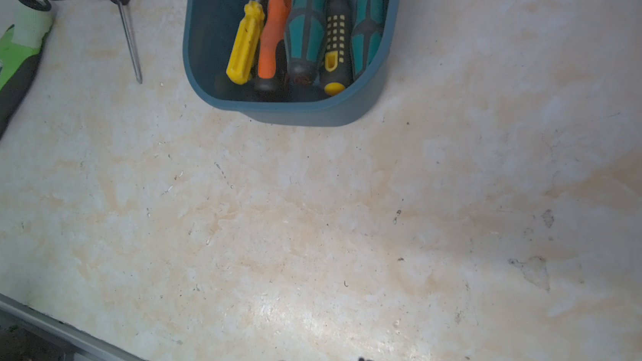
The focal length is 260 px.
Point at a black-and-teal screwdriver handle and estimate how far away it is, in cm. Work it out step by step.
Position in the image: (303, 30)
Opposite edges: (285, 29), (325, 30)
Size in pixels = √((325 − 285)² + (30 − 29)²) = 40 px
Physical size ≈ 2.9 cm
Depth = focal length × physical size ÷ size in pixels = 260 × 2.9 ÷ 40 = 18.9 cm
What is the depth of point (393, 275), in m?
0.22
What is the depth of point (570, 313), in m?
0.18
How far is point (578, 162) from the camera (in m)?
0.18
